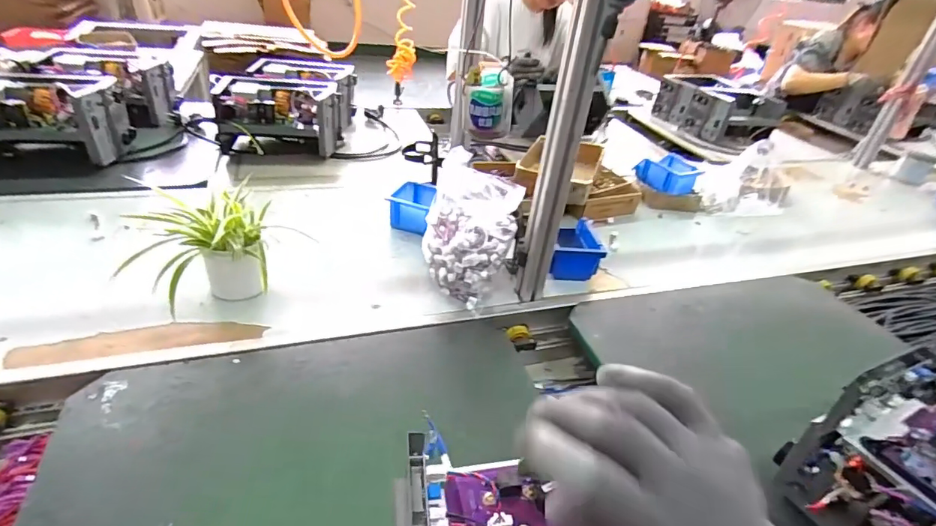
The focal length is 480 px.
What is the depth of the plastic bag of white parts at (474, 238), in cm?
83.4
